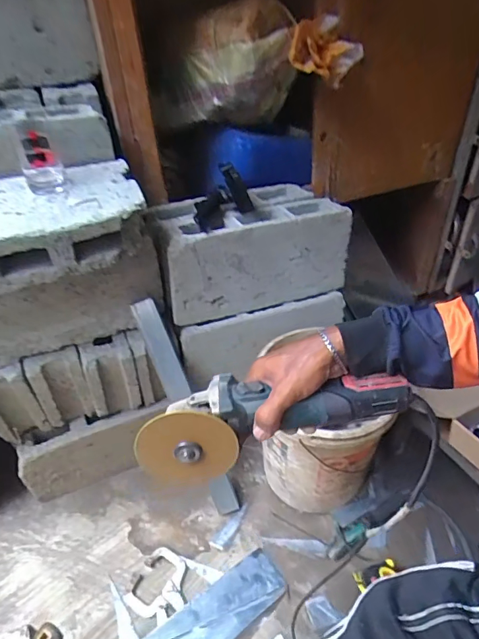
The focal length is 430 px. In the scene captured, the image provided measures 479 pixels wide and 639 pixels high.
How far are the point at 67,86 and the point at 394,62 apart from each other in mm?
731

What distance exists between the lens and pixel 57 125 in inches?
29.48

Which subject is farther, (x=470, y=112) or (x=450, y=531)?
(x=470, y=112)

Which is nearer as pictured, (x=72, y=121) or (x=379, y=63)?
(x=72, y=121)

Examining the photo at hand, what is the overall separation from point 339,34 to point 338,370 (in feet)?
2.653

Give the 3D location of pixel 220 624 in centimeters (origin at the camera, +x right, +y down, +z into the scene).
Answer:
(-1.7, 29.0, 40.4)

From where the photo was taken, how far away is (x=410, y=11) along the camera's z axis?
946 millimetres

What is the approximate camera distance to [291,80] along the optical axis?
37.03 inches

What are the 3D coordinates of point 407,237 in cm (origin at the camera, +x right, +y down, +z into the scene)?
(55.7, -27.0, 140.3)

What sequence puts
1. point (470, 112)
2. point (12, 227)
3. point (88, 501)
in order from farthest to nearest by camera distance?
point (470, 112)
point (88, 501)
point (12, 227)

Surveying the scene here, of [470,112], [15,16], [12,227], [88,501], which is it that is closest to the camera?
[12,227]

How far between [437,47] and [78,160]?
2.957 ft

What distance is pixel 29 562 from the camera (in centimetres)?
93.0

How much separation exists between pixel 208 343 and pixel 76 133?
466mm

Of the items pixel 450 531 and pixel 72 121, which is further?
pixel 450 531

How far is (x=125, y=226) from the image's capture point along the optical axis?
72.7 cm

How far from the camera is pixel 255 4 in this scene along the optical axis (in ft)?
2.966

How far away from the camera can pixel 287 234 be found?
2.857 feet

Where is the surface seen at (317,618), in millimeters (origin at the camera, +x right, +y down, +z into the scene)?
(155, 589, 828)

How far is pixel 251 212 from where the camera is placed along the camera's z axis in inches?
34.96

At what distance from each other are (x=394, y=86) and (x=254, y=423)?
3.255 ft

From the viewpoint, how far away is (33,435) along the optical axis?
95.7 centimetres

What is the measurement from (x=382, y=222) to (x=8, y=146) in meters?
1.026
